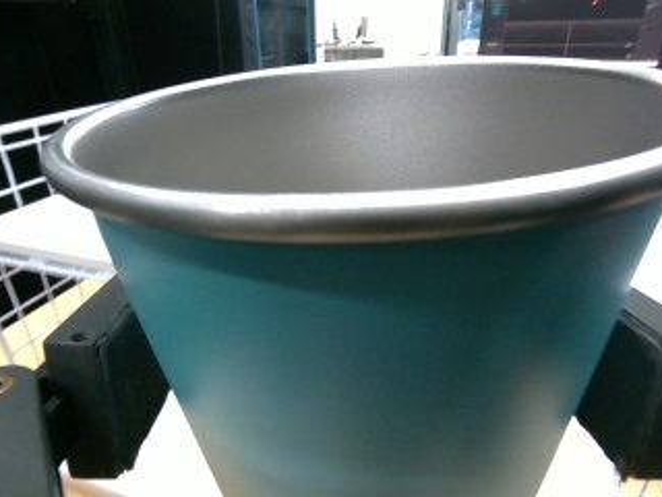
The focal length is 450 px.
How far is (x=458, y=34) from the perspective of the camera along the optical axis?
399.3 centimetres

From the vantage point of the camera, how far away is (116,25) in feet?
4.119

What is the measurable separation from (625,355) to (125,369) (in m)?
0.080

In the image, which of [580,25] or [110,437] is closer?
[110,437]

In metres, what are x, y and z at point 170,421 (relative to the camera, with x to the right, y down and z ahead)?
(-0.137, 0.148, 0.379)

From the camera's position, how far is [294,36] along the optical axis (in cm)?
175.7

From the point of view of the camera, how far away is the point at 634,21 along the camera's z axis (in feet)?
5.186

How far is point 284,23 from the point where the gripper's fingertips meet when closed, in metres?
1.760

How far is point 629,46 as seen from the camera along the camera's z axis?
1613 millimetres

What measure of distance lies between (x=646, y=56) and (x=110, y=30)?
5.817ft

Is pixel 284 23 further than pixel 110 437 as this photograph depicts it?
Yes

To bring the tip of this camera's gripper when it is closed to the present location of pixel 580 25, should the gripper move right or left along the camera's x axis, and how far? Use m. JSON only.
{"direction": "right", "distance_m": 0.886}

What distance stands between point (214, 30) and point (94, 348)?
133.5cm

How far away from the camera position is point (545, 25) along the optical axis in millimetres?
1653

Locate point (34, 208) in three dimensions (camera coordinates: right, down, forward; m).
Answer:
(-0.195, -0.027, 0.288)

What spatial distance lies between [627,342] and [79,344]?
8.4cm

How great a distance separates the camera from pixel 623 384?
2.89 inches

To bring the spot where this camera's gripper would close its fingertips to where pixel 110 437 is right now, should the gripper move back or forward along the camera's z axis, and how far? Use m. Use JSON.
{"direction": "back", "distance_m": 0.042}

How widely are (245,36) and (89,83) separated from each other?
1.580 ft

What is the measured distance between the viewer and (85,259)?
0.218 m

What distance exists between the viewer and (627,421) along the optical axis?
7.3 cm

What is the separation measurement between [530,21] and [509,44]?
0.097 m

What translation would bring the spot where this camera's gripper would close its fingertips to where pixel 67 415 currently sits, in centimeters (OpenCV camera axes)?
(-4.6, 1.9, -4.5)

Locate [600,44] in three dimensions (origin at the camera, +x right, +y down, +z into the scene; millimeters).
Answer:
(968, -733, 1632)
